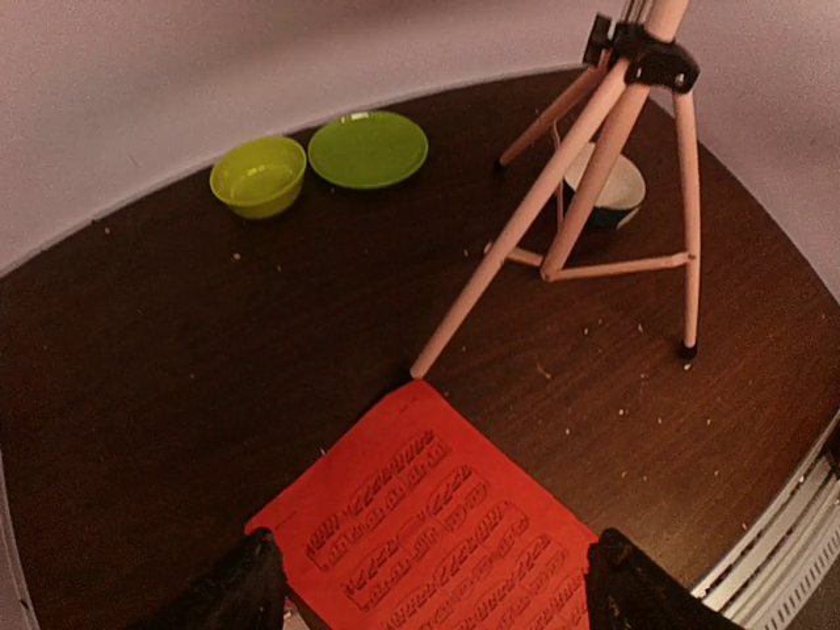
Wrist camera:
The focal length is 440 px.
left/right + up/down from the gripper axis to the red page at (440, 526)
5 millimetres to the right, 204 millimetres down.

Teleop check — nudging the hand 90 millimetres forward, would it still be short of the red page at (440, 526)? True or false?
True.

